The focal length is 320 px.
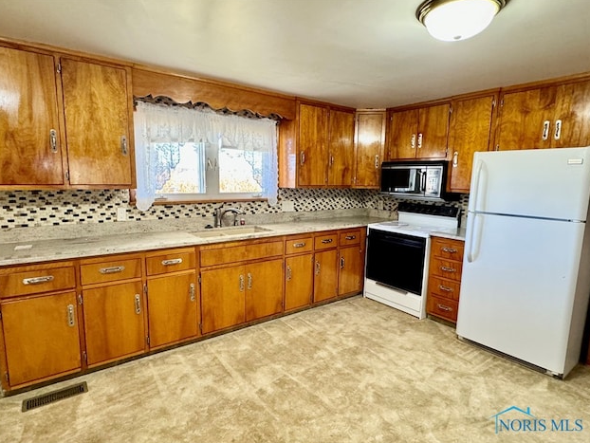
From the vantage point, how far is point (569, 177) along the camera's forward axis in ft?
7.17

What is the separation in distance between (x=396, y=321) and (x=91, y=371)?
8.70 ft

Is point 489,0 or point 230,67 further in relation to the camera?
point 230,67

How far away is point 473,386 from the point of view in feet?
7.30

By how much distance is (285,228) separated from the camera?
3348 millimetres

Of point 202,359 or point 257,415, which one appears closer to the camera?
point 257,415

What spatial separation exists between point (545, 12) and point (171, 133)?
269 centimetres

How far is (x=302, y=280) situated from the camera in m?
3.37

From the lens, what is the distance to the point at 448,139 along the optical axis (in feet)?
11.2

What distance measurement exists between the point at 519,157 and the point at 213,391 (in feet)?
8.91

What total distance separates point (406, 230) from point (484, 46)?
5.91 ft

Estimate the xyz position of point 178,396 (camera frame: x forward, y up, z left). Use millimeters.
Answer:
(2061, -1120, 746)

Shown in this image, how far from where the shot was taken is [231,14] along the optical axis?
1.68 metres

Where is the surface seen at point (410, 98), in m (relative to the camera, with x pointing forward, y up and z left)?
(3.43, 1.30, -1.22)

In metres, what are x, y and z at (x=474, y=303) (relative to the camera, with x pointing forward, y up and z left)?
(2.73, -0.69, -1.51)

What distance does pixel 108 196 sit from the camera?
2.69 metres

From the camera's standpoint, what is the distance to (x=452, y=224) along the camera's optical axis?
11.6ft

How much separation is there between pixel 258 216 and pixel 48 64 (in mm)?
2140

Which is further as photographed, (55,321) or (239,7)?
(55,321)

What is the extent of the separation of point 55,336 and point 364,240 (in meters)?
3.00

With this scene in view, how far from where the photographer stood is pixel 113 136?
240 cm

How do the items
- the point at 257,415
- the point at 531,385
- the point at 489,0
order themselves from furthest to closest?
the point at 531,385 → the point at 257,415 → the point at 489,0

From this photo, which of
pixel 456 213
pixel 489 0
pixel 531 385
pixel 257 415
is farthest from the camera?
pixel 456 213
